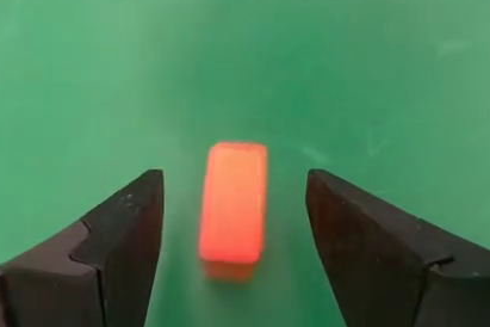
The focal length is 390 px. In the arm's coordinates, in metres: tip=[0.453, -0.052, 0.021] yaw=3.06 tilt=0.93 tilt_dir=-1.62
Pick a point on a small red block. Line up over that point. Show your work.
Small red block: at (234, 203)
Where the gripper would land: (234, 193)
Offset right in the picture ≈ 0.000 m
Offset up in the picture ≈ -0.004 m
Picture right, in the arm's axes = (cos(yaw), sin(yaw)) = (cos(3.06), sin(3.06)) = (-0.997, 0.082)
Picture up, in the arm's axes = (-sin(yaw), cos(yaw)) = (-0.082, -0.997)
Move = offset right × picture right + offset up × picture up = 0.000 × (-0.997, 0.082) + (-0.004) × (-0.082, -0.997) = (0.000, 0.004) m
Target = tip + move = (0.453, -0.052) + (0.000, 0.004) = (0.453, -0.048) m
Distance to move = √(0.000² + 0.004²) = 0.004 m
Lined up already (within 0.02 m)? 0.004 < 0.02, so yes
